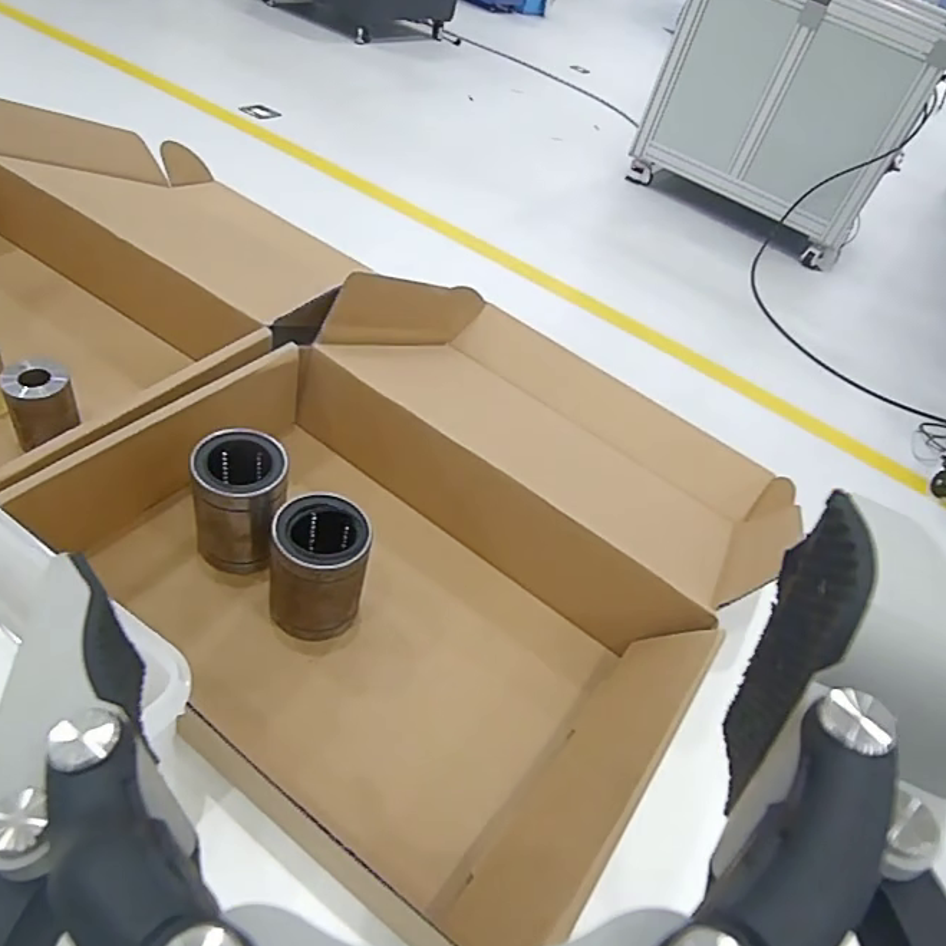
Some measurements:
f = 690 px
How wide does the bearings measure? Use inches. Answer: 1.8 in.
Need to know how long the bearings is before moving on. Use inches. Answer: 3.4 in.
